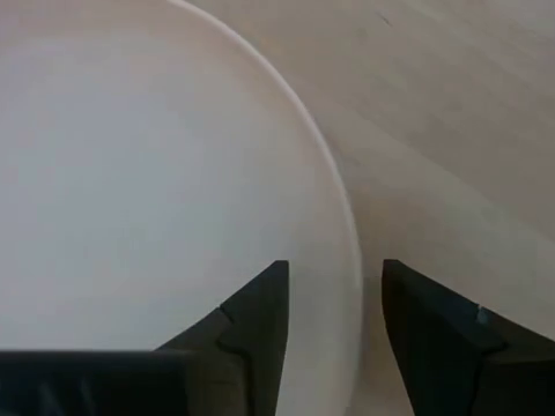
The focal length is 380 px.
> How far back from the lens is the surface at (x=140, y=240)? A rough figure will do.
The depth is 117 millimeters.
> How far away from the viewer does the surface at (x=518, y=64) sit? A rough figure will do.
95 millimeters or so.
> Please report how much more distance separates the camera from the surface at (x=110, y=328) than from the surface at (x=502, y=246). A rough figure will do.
Approximately 23 millimeters.
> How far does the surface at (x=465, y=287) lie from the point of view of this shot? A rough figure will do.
I'd say 97 millimeters.
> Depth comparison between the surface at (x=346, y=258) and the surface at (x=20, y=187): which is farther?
The surface at (x=20, y=187), I'd say.
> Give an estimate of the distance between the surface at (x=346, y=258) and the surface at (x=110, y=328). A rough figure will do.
About 77 millimeters.
